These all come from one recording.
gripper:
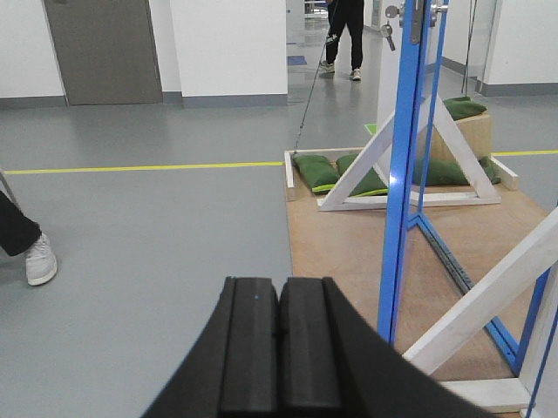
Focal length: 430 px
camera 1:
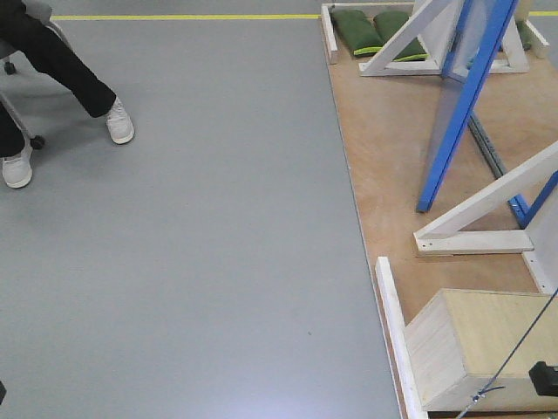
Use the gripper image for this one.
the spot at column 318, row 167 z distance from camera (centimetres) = 234
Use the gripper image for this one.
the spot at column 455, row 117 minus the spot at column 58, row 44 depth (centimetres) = -164
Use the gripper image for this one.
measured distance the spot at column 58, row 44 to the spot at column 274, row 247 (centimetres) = 333
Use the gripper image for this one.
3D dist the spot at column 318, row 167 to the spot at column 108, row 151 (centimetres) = 155
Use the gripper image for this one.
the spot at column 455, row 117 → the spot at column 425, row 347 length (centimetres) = 163
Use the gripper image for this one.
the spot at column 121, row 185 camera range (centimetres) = 247
